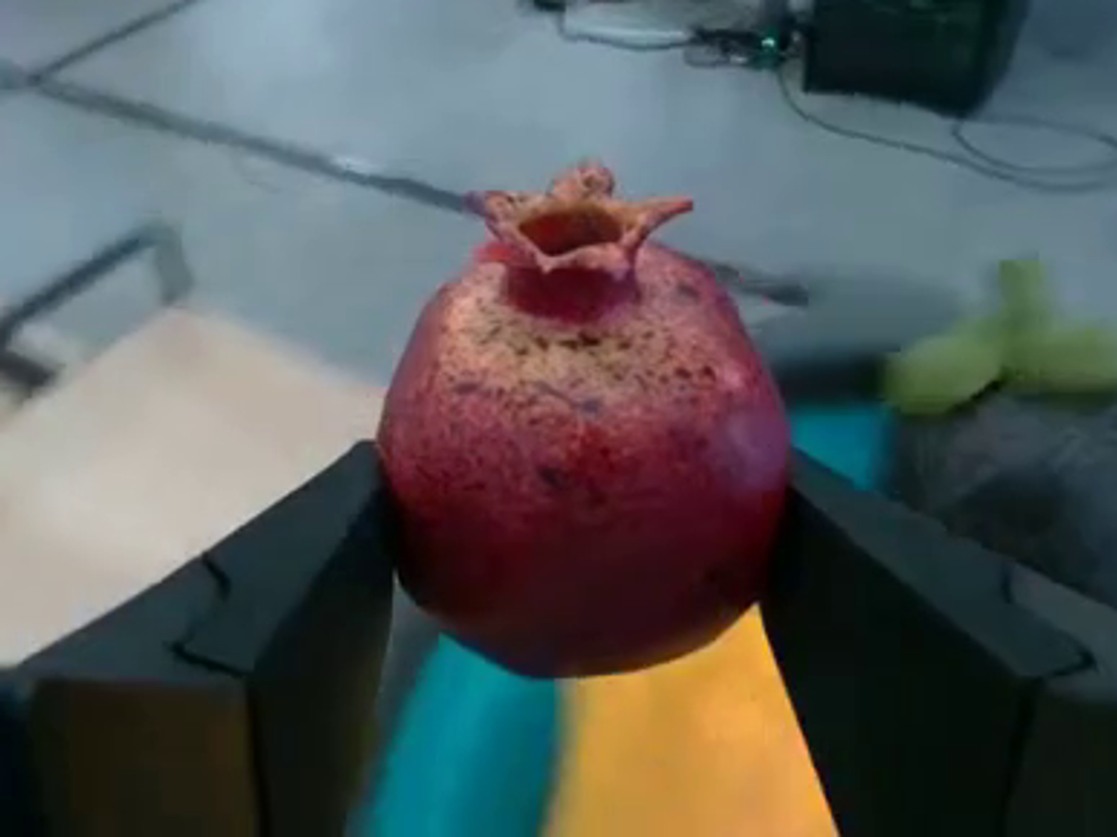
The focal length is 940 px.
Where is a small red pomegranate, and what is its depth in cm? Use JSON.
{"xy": [584, 445], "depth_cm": 8.5}
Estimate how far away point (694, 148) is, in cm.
228.5
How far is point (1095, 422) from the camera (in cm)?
14.8
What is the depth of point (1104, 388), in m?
0.15
